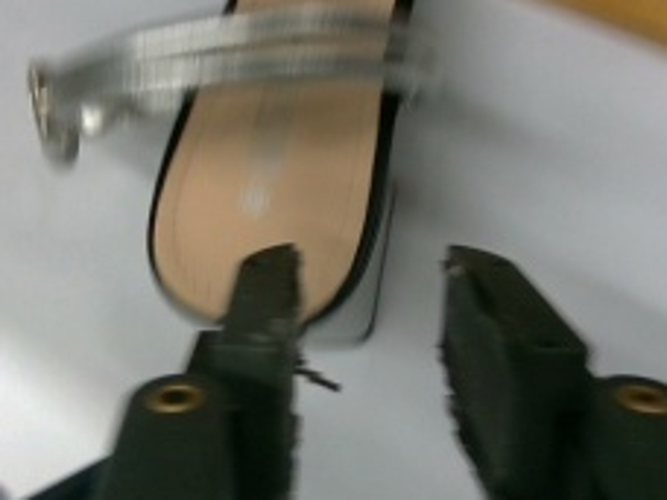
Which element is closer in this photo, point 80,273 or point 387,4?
point 387,4

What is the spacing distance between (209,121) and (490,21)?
9.7 centimetres

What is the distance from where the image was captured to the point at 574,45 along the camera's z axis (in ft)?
0.656

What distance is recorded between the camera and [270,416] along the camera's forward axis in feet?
0.254

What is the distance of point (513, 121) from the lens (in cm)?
19.6

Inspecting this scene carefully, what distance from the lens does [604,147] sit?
0.631 feet

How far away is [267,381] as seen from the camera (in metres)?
0.078

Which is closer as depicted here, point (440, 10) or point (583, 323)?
point (583, 323)

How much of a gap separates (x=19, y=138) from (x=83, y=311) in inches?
2.60

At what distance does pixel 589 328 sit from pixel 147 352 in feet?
0.422

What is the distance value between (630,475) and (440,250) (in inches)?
5.15

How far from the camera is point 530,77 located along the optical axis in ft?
0.652

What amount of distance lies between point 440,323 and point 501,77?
0.260 feet

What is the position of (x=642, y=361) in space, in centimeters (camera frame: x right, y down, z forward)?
(8.5, 3.1, 17.8)

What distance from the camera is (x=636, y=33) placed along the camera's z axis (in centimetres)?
19.5

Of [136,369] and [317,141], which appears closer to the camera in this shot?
[317,141]

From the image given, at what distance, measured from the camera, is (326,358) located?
184 mm

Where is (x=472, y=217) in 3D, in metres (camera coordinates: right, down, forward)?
(0.041, -0.010, 0.191)

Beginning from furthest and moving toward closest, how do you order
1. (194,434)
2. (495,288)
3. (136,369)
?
(136,369) → (495,288) → (194,434)

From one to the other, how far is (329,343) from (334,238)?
0.130ft

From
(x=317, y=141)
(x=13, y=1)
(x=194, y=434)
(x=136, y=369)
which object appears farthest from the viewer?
(x=13, y=1)

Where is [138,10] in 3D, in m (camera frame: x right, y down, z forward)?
(-0.068, -0.083, 0.218)

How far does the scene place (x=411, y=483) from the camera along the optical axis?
17.5cm
